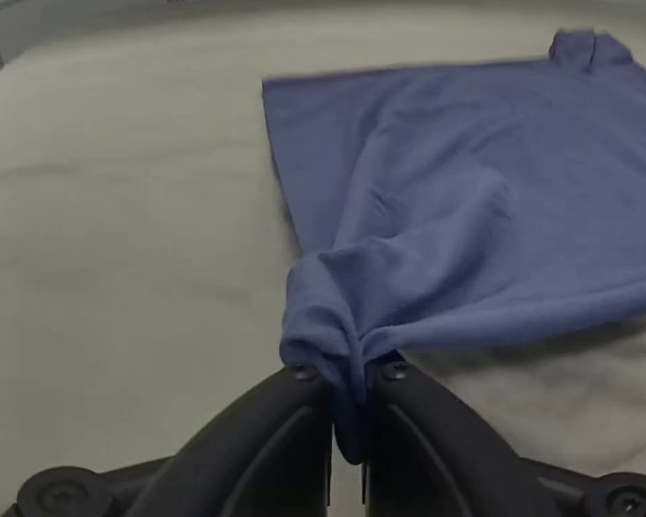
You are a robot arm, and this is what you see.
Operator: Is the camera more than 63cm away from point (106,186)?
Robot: No
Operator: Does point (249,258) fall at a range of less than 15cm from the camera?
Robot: No
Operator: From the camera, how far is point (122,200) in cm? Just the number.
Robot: 33.0
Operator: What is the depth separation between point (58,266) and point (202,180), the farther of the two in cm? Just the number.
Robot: 5.8
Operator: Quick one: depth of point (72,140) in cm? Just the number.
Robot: 40.3
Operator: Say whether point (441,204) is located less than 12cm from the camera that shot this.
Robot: No
